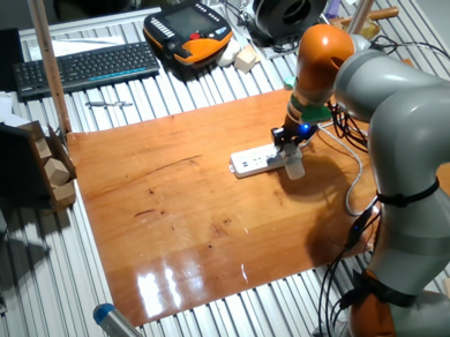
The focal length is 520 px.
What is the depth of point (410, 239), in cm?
91.0
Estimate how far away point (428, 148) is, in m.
0.837
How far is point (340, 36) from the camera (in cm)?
114.9
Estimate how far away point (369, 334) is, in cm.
96.3
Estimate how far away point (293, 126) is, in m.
1.396
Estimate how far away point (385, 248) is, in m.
0.950
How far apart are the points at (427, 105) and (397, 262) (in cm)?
27.8
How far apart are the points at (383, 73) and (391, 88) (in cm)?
3.4
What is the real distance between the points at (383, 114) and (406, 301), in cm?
33.6
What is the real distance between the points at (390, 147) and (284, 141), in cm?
63.7
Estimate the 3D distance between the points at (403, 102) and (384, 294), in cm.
34.2
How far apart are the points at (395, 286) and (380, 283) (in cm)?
2.7
